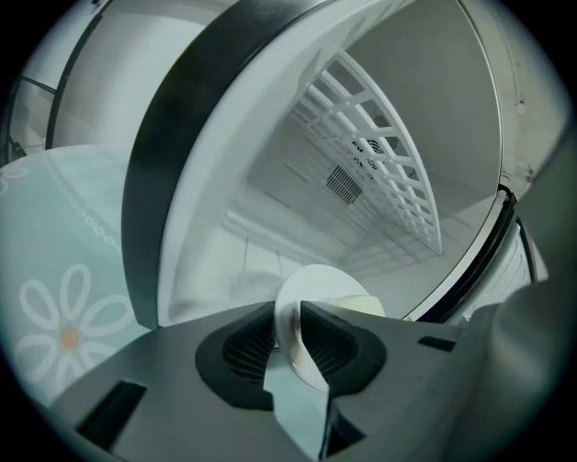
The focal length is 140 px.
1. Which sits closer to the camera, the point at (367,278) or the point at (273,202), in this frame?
The point at (273,202), I think.
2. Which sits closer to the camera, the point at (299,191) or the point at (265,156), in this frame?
The point at (265,156), I think.
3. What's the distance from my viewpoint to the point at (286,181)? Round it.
It's roughly 0.24m from the lens.
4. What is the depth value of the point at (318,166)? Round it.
0.24m or so.
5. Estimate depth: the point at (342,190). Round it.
Maybe 0.27m.
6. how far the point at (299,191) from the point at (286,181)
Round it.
About 0.03m apart.
